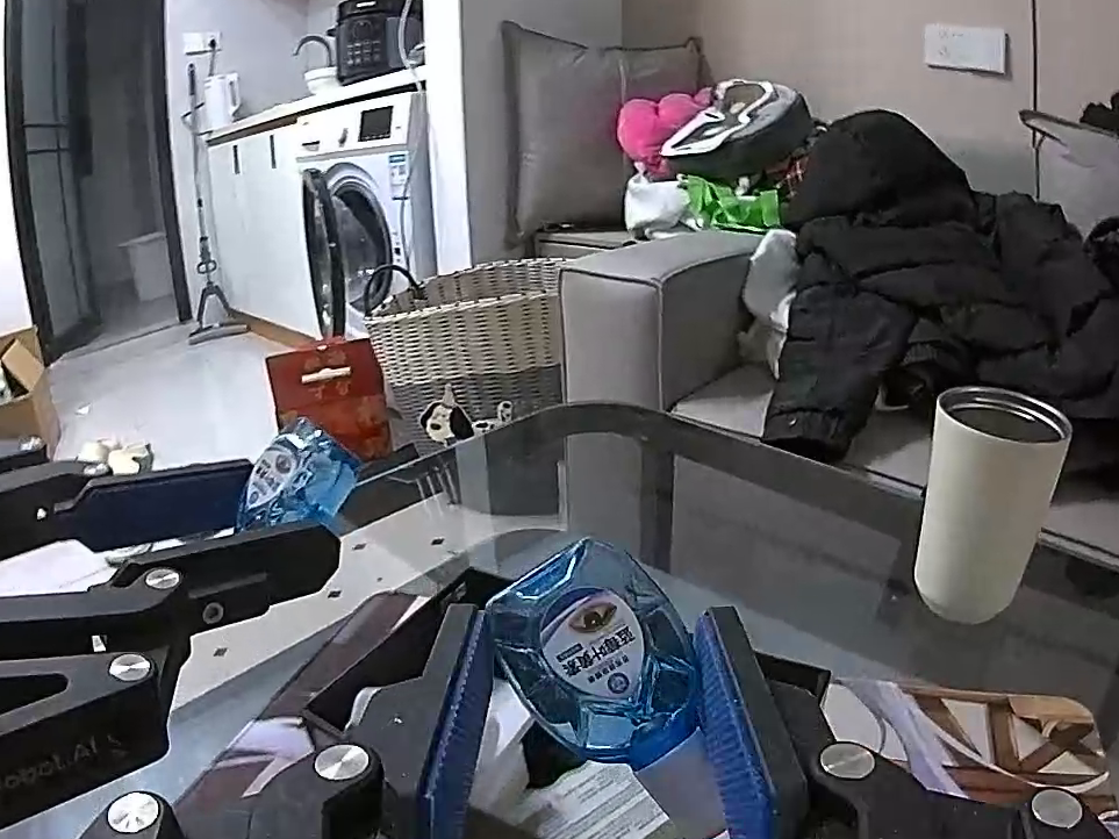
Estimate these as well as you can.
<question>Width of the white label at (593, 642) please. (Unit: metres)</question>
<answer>0.017 metres</answer>
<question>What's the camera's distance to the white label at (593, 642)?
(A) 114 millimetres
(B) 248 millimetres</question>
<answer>(A) 114 millimetres</answer>
